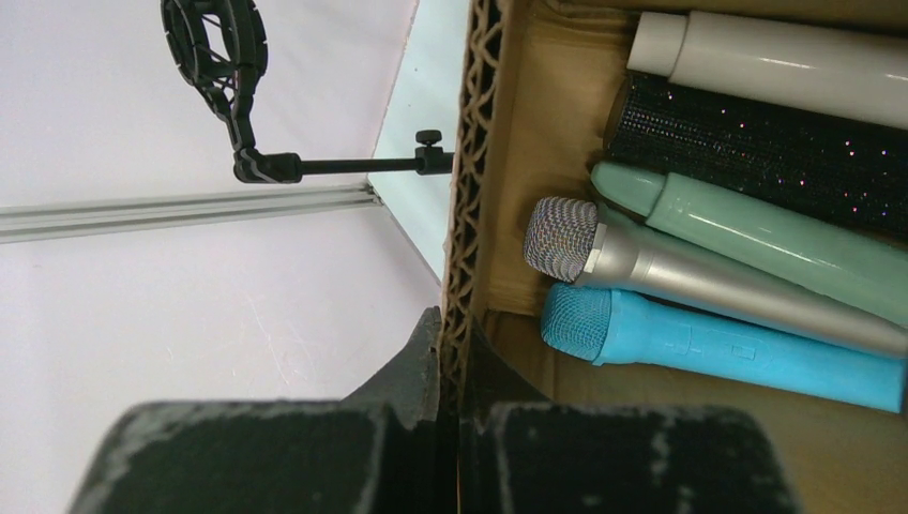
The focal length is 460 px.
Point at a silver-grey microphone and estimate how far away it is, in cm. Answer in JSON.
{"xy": [588, 246], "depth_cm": 18.6}
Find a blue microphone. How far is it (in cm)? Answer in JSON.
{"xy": [609, 327], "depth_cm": 19.4}
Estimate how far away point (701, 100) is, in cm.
17.7
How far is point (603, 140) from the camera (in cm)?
20.0
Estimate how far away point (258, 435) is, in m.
0.033
